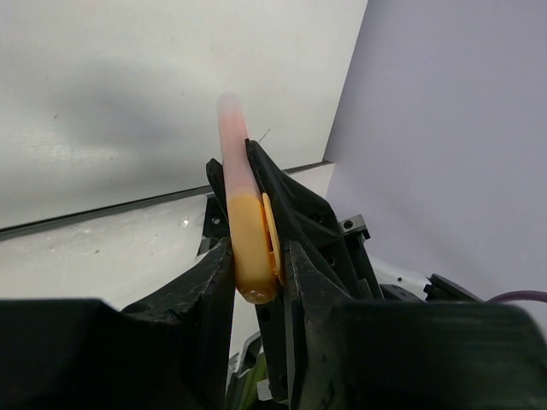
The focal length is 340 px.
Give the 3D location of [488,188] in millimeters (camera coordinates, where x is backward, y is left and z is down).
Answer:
(-614, -397, -37)

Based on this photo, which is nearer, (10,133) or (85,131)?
(10,133)

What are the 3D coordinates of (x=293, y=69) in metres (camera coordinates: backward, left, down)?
(-0.557, -0.033, -0.231)

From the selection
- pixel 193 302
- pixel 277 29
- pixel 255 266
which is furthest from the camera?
pixel 277 29

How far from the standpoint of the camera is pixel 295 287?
0.295 feet

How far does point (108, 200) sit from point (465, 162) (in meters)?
0.611

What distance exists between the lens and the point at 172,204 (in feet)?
1.573

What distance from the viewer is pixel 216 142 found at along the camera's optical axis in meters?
0.498

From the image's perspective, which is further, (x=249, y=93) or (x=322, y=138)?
(x=322, y=138)

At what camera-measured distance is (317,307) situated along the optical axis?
7.3cm

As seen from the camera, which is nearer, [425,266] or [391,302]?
[391,302]

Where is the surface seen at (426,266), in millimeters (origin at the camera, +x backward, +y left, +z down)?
(-721, -329, 127)

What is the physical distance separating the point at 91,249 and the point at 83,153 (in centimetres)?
12.5

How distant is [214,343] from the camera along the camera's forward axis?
94 millimetres

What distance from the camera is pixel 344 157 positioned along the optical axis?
78.5cm

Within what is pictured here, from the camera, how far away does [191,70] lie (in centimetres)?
41.1

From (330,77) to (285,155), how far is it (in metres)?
0.175

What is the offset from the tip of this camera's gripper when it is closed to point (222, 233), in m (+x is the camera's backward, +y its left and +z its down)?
(-0.423, 0.080, 0.027)

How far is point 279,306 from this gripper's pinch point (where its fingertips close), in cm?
4.1

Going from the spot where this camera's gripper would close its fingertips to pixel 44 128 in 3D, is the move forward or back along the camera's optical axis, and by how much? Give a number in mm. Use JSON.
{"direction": "forward", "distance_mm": 167}

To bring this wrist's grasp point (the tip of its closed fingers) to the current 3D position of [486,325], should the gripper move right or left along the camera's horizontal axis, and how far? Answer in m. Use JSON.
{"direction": "right", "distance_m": 0.027}

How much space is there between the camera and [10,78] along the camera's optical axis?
0.923 ft

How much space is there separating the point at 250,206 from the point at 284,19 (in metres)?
0.449

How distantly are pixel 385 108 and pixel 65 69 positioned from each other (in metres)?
0.585

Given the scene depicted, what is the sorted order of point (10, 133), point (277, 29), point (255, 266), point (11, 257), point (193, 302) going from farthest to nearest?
point (277, 29) → point (11, 257) → point (10, 133) → point (255, 266) → point (193, 302)

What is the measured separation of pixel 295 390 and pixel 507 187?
0.670 m

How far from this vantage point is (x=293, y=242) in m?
0.135
